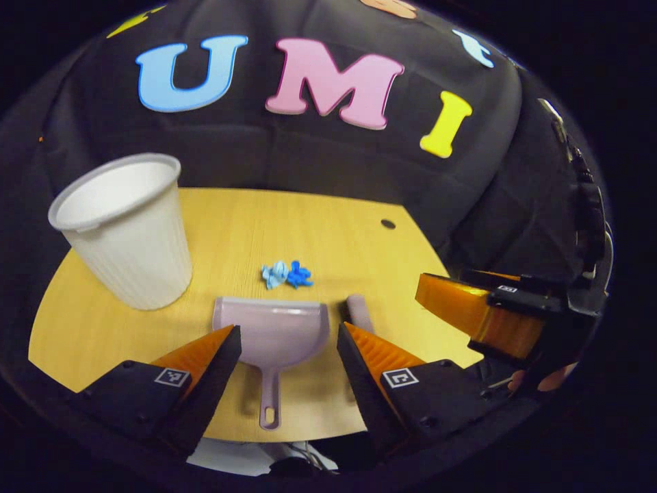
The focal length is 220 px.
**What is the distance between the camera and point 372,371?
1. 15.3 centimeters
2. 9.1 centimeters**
2

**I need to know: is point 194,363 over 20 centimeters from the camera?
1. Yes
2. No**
2

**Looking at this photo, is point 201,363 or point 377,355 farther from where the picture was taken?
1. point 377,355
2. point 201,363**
1

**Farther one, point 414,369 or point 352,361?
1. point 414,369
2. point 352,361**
2

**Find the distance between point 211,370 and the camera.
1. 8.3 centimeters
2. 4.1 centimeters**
1

